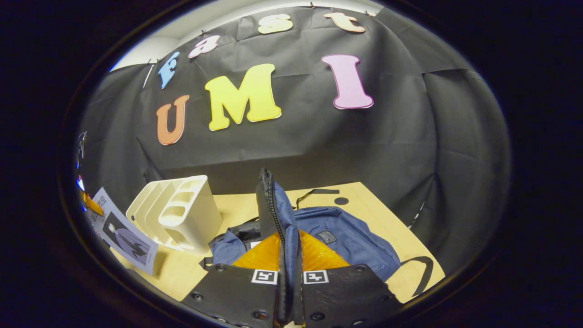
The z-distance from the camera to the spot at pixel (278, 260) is 7.9 centimeters.
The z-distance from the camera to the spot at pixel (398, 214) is 57.4 centimeters.
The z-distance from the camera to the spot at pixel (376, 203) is 46.5 centimeters.
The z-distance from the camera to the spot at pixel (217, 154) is 60.9 centimeters.
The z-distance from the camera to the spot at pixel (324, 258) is 8.0 centimeters.
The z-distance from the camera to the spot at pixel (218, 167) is 61.9 centimeters.
